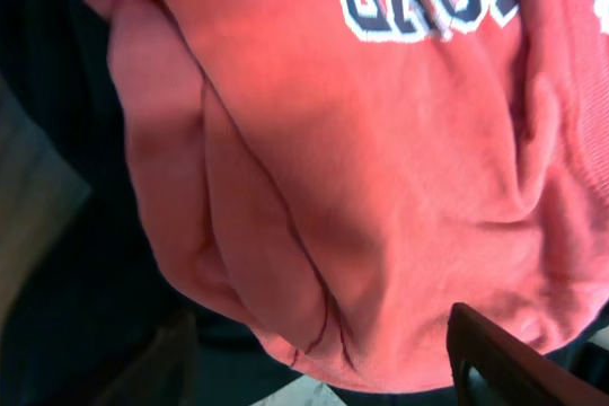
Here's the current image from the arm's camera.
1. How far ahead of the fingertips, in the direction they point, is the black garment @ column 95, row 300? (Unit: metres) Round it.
0.03 m
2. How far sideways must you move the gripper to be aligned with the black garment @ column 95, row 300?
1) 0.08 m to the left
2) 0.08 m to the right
1
